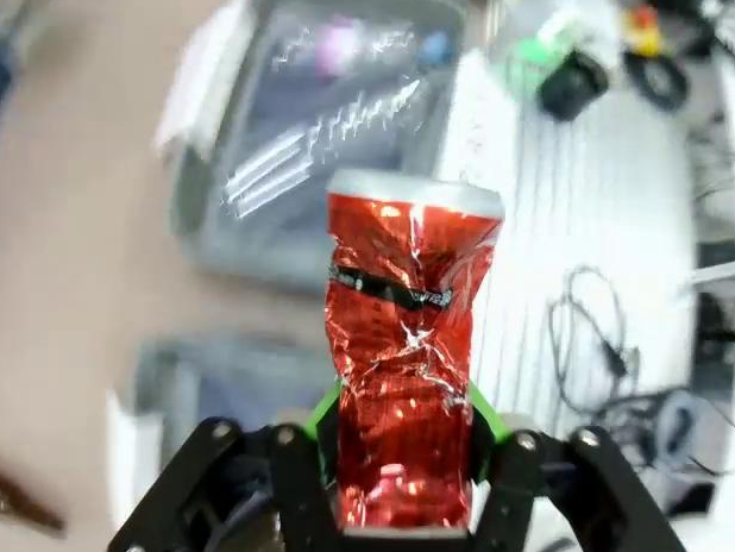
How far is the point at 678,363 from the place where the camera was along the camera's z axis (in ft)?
1.710

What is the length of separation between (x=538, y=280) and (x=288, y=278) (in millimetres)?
283

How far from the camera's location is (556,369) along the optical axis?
1.505 feet

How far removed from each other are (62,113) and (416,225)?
496 mm

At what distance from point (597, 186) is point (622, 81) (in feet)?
0.820

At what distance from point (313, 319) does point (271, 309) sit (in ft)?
0.132

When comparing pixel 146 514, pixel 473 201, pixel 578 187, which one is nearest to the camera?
pixel 146 514

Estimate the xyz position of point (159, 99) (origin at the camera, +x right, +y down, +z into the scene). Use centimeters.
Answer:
(-23.3, -20.0, 42.0)

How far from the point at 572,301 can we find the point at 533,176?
163 mm

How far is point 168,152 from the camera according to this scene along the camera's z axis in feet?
1.326

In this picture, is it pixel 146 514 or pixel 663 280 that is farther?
pixel 663 280

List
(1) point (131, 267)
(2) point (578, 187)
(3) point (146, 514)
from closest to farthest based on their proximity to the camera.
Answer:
(3) point (146, 514) < (1) point (131, 267) < (2) point (578, 187)

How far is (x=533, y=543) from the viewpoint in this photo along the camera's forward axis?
41.7 centimetres

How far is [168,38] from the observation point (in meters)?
0.440

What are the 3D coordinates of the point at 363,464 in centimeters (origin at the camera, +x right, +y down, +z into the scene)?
(-0.1, 5.6, 11.9)

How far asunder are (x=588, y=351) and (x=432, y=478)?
436 millimetres

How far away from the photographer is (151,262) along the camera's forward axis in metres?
0.379

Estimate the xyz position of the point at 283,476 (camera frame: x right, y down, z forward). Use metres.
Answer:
(-0.020, 0.047, 0.092)

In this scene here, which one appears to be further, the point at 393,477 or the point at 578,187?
the point at 578,187

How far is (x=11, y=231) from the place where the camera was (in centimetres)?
35.1

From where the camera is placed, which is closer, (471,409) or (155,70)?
(471,409)

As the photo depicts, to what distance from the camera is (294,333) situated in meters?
0.395

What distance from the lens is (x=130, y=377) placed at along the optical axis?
1.166 ft
